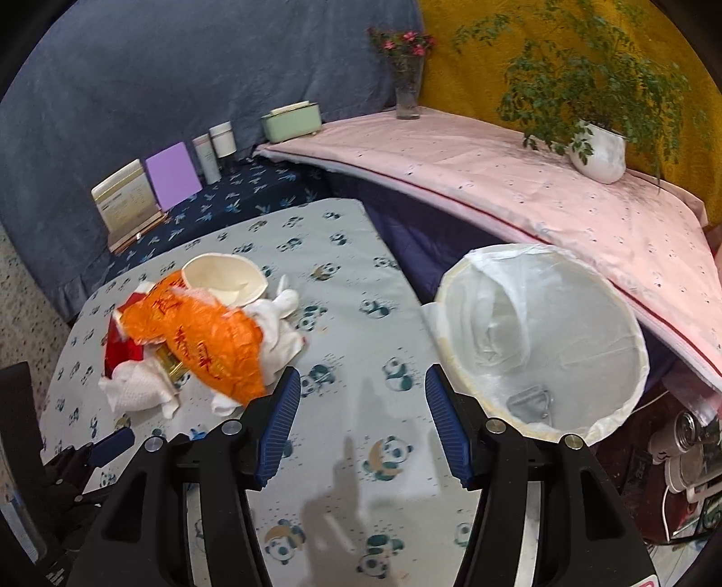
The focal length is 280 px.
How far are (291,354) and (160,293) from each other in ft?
0.74

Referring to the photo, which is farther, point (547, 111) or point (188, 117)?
point (188, 117)

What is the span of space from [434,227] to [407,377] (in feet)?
1.65

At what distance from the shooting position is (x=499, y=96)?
716mm

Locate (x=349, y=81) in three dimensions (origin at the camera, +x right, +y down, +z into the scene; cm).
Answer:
(-5.3, -92.3, 89.1)

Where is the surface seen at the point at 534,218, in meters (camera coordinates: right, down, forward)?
(0.232, -0.115, 0.316)

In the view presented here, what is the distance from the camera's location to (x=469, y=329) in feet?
1.21

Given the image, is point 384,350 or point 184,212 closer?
point 384,350

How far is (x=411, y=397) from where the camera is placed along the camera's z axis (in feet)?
0.70

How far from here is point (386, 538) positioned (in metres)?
0.14

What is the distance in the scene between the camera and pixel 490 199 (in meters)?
0.36

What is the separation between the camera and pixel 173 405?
22.2 centimetres

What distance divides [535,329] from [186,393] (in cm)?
46.1

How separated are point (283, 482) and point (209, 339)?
12.3 cm

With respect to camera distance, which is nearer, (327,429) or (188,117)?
(327,429)

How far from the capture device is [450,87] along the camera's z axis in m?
0.85

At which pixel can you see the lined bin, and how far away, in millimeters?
[542, 339], 362 millimeters

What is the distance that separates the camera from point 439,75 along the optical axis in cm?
82.7
